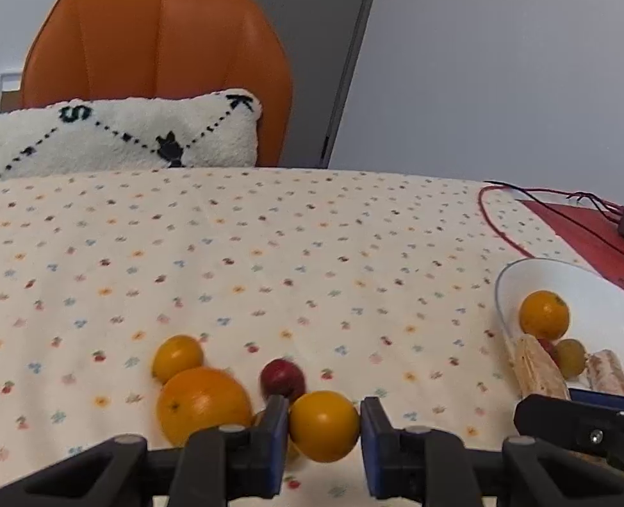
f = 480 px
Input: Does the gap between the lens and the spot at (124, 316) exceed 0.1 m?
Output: yep
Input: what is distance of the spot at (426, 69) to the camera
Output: 1.470 m
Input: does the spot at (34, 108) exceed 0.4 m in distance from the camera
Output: yep
